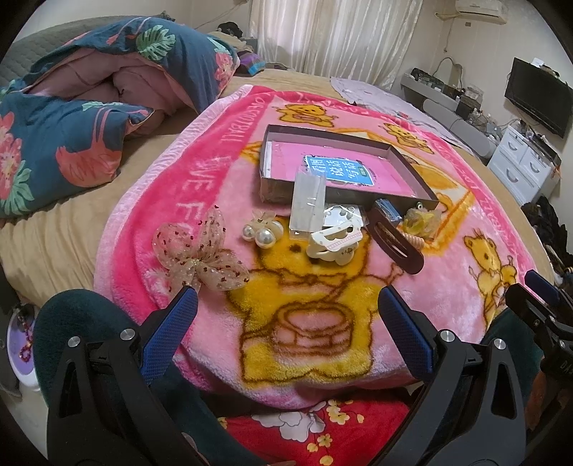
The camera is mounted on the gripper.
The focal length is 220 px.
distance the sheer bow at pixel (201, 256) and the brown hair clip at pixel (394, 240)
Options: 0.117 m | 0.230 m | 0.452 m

0.230 m

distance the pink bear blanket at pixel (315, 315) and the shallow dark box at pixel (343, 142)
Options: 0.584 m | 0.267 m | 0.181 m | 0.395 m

0.395 m

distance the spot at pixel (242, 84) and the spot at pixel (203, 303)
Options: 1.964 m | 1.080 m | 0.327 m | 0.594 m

1.080 m

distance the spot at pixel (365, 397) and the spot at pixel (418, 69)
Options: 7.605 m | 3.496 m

3.496 m

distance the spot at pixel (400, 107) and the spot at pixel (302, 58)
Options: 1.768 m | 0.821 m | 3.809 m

1.768 m

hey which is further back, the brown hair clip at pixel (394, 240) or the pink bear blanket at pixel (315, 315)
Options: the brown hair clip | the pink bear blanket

the brown hair clip

